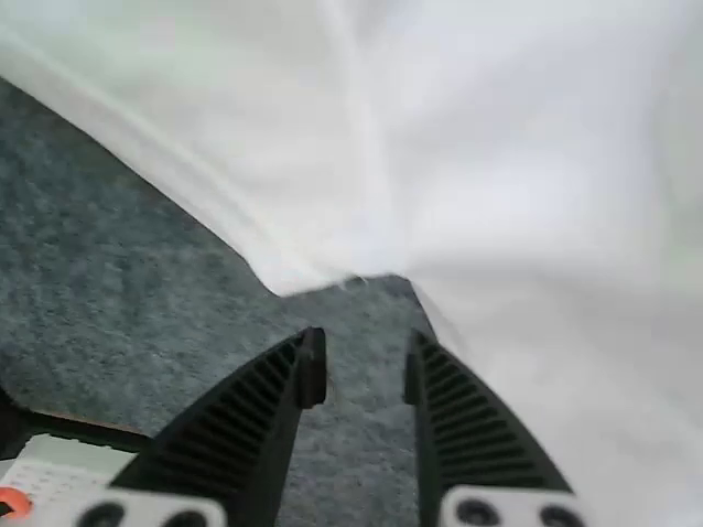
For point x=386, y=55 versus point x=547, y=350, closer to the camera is point x=386, y=55.
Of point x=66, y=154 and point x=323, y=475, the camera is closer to point x=66, y=154.
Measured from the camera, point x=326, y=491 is 0.247 m away.
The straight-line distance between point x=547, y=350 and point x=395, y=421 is 0.072 m.
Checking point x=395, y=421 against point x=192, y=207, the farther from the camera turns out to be point x=395, y=421.
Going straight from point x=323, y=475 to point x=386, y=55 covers 0.191 m.
